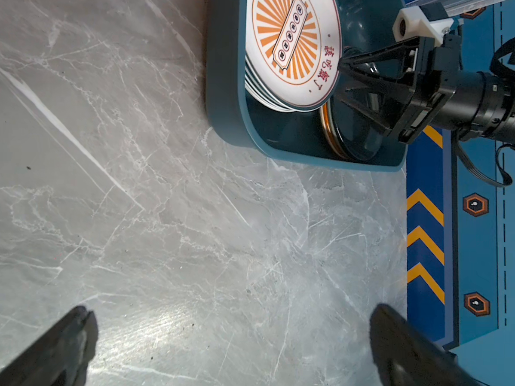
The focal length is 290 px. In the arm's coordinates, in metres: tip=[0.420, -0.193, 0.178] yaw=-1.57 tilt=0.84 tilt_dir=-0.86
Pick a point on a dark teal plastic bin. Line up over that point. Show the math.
Dark teal plastic bin: at (286, 136)
Where the gripper would land: (87, 238)
Offset right in the image ≈ 0.223 m
Offset up in the image ≈ 0.087 m
Image right, in the arm's axes = (cos(yaw), sin(yaw)) = (cos(-1.57), sin(-1.57)) = (0.001, -1.000)
Image up, in the arm's axes = (-sin(yaw), cos(yaw)) = (1.000, 0.001)
Move = offset right · image right + offset up · image up = 0.223 · (0.001, -1.000) + 0.087 · (1.000, 0.001) = (0.087, -0.223) m
Target = tip + move = (0.420, -0.193) + (0.087, -0.223) = (0.507, -0.416) m
Length of the move = √(0.087² + (-0.223)²) = 0.239 m
Lined up before moving (within 0.02 m)? 0.239 ≥ 0.02, so no
